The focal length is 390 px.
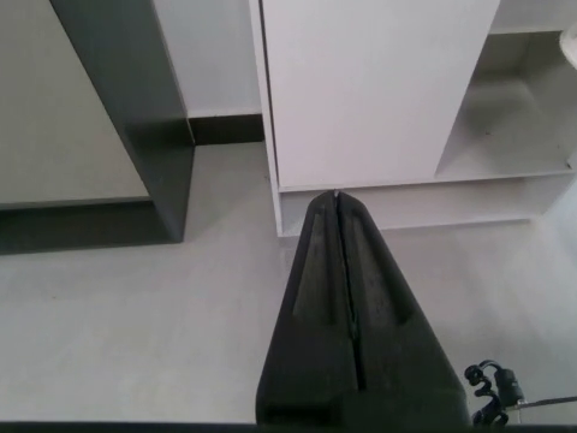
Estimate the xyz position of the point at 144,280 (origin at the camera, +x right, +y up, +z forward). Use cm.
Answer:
(-23.9, -10.7, 66.5)

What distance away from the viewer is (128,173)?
545mm

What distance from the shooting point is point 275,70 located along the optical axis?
42.7 cm

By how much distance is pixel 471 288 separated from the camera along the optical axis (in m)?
0.638

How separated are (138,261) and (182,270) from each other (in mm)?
79

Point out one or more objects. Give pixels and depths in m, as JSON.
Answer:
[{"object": "floor", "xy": [101, 325], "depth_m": 0.625}]

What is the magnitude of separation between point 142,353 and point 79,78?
390mm

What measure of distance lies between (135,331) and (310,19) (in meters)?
0.507

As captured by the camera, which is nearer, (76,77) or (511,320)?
(76,77)

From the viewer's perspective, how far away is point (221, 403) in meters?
0.546

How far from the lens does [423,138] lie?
52.1 cm

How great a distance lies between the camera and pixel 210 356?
58.9cm

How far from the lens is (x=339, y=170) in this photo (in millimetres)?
562

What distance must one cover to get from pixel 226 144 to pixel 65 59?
44.7cm

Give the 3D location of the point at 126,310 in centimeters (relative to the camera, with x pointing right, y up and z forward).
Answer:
(-25.8, -15.0, 63.6)

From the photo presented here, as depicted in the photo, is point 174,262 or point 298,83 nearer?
point 298,83

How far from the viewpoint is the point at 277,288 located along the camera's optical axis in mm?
651
